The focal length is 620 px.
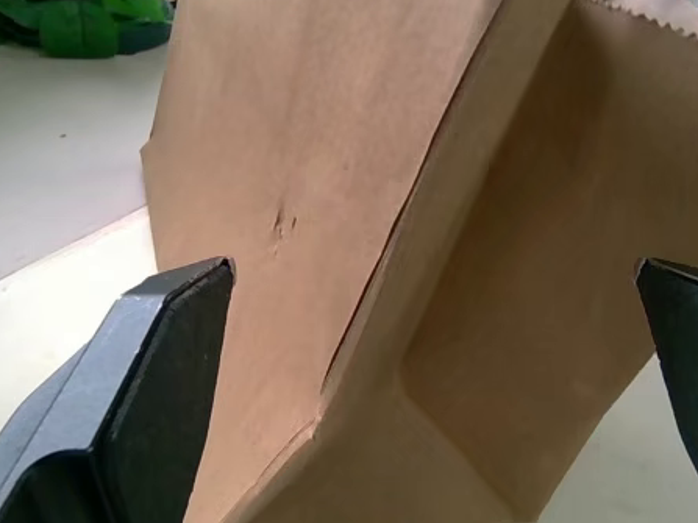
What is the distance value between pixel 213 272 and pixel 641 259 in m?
0.073

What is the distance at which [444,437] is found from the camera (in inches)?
5.53

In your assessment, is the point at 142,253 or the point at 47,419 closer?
the point at 47,419

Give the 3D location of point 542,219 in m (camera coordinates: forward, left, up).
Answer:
(0.111, -0.036, 0.008)

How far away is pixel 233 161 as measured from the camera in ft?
0.564

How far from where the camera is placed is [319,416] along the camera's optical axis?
10.3cm

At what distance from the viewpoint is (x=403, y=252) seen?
0.095 m

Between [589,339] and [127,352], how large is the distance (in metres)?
0.086

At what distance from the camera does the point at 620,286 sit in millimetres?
110

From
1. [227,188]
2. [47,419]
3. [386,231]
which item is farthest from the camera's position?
[227,188]

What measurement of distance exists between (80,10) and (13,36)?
0.040m

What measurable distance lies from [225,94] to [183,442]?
0.126 meters

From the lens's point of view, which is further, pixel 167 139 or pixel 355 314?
pixel 167 139

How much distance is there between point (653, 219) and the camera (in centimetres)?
10.4

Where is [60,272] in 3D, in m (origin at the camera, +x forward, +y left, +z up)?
(0.223, 0.102, -0.004)

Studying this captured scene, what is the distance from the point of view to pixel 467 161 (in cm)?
9.0

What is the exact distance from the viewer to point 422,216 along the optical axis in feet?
0.302

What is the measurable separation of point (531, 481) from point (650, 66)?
0.346 feet

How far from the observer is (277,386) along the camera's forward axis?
0.383ft

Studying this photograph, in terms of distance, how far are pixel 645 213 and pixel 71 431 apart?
0.306 ft

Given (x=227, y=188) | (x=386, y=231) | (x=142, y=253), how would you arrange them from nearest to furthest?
(x=386, y=231) → (x=227, y=188) → (x=142, y=253)

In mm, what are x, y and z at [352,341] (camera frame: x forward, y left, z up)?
(100, -1, -13)

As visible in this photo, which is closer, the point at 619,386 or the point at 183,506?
the point at 183,506
